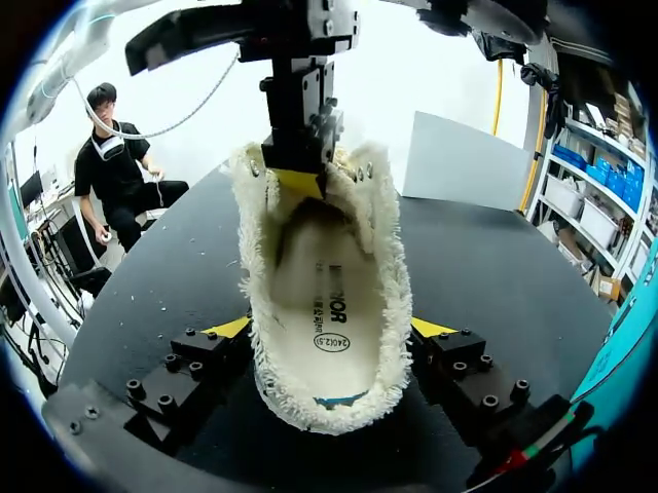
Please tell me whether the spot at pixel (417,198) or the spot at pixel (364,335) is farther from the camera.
spot at pixel (417,198)
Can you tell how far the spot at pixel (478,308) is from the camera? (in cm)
14.1
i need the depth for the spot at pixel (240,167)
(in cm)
9.6
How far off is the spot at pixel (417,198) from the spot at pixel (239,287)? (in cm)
29.6
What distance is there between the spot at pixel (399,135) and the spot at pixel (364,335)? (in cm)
33.3
